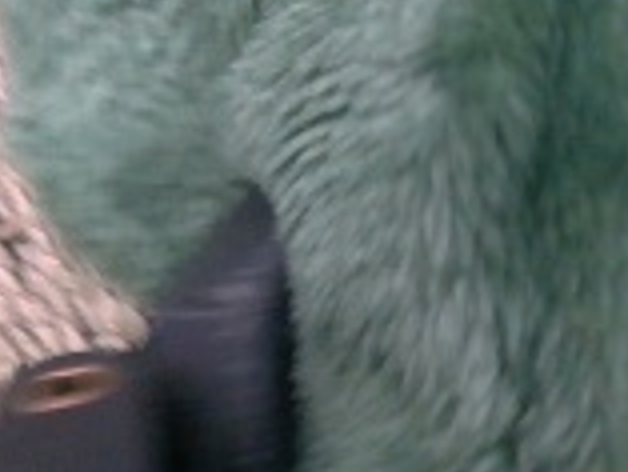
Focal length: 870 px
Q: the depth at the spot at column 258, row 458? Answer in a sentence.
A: The camera sees the spot at column 258, row 458 at a depth of 77mm.
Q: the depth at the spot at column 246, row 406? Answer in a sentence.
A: The camera sees the spot at column 246, row 406 at a depth of 76mm.
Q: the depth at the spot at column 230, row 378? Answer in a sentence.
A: The camera sees the spot at column 230, row 378 at a depth of 75mm.
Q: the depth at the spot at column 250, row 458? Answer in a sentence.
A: The camera sees the spot at column 250, row 458 at a depth of 77mm.
